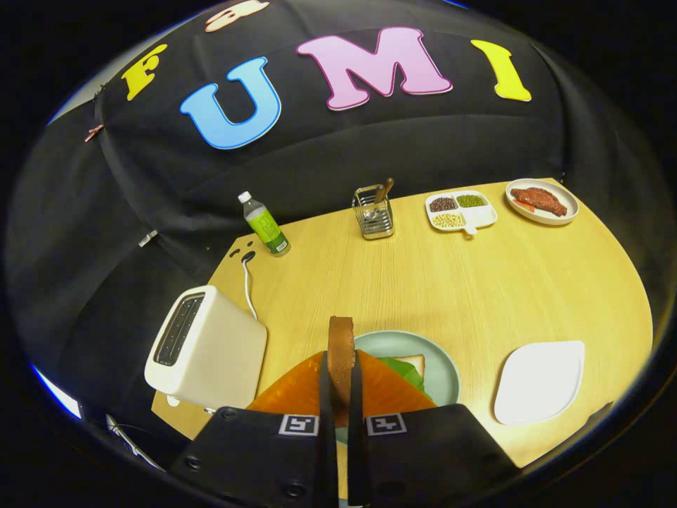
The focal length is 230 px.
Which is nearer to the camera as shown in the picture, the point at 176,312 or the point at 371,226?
the point at 176,312

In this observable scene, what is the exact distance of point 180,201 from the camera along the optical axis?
30.25 inches

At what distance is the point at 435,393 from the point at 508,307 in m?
0.18

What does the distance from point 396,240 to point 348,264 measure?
0.408 feet

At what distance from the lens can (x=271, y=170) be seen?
0.66m

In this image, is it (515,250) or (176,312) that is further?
(515,250)

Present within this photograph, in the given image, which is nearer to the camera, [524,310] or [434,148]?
[524,310]

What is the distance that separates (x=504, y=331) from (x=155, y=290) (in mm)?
1188

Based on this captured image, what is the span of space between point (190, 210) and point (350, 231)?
690 mm

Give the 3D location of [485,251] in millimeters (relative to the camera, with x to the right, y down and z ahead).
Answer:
(276, -8, 372)

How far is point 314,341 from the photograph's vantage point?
1.193 ft

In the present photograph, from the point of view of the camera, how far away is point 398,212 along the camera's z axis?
592 mm

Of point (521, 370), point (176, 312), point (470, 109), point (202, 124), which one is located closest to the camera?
point (521, 370)

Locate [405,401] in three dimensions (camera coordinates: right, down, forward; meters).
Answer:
(0.029, 0.073, 0.077)

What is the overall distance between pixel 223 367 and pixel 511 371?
0.39m

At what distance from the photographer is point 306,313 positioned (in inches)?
16.69

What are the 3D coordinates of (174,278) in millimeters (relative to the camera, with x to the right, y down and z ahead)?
(-784, 123, 897)

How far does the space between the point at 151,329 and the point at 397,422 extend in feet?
3.59

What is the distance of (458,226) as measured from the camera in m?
0.43

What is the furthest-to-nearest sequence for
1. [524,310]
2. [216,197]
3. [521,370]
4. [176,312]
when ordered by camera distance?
[216,197] → [176,312] → [524,310] → [521,370]

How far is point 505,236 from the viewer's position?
37.5 cm

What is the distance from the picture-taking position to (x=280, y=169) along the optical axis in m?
0.66

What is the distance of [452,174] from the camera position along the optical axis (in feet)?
1.95
